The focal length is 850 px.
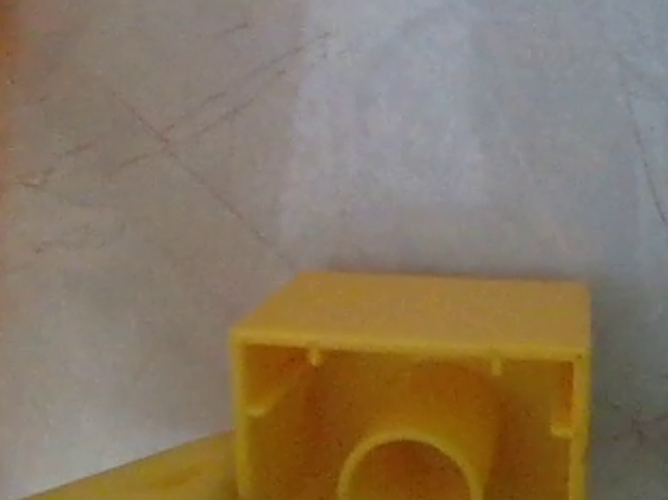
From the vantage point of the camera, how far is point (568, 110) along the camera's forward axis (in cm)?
8.5

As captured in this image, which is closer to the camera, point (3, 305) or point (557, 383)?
point (557, 383)

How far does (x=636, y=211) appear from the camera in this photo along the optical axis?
85mm

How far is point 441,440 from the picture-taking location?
0.07 metres

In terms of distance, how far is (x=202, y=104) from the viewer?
0.319 ft

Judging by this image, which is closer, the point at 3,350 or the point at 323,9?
the point at 323,9

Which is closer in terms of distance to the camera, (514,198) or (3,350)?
(514,198)

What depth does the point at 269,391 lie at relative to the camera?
81mm

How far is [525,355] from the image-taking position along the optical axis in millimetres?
71

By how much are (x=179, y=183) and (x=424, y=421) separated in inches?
1.68

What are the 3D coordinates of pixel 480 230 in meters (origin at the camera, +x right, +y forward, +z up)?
(0.016, 0.091, 0.002)

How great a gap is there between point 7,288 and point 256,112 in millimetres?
38

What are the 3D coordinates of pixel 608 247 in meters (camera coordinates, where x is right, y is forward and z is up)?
(0.029, 0.087, 0.000)

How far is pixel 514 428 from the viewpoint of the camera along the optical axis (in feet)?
0.28

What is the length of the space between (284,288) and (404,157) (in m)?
0.02

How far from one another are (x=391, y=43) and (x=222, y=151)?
0.02 metres

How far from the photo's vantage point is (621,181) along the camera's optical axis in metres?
0.09

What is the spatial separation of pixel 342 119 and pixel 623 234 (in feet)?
0.11

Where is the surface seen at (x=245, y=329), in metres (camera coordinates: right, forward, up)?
(-0.008, 0.078, -0.007)

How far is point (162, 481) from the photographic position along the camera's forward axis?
84mm
